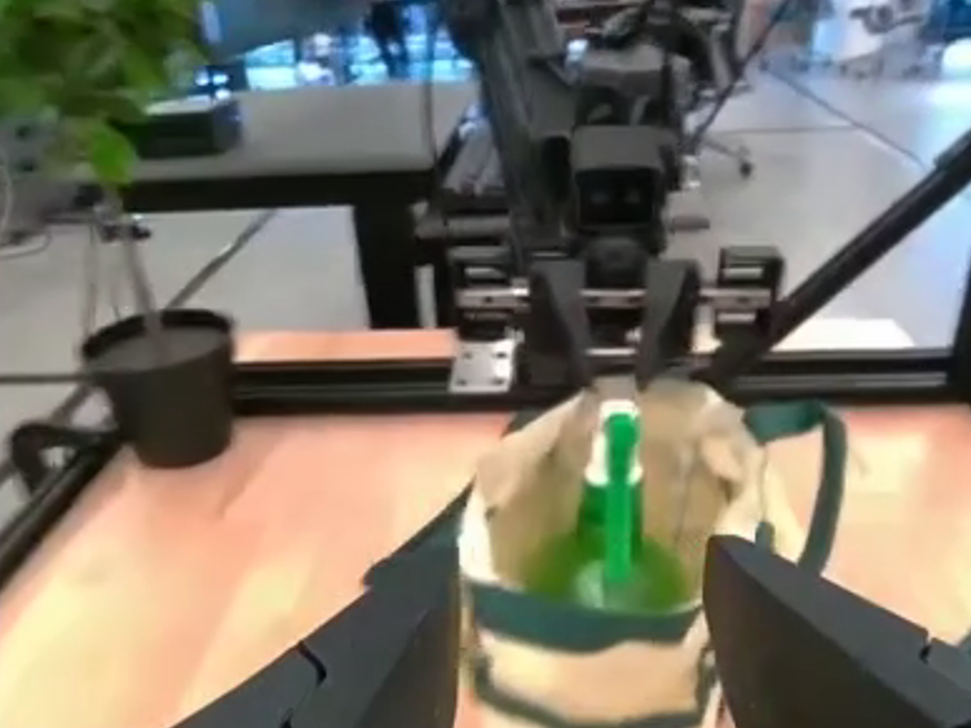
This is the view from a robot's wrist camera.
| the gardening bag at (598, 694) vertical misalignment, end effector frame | 145 mm down |
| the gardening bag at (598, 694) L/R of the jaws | right |
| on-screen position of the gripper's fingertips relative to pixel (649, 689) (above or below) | above |
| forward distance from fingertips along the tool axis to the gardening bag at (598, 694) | 158 mm |
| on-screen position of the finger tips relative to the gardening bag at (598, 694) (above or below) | above |
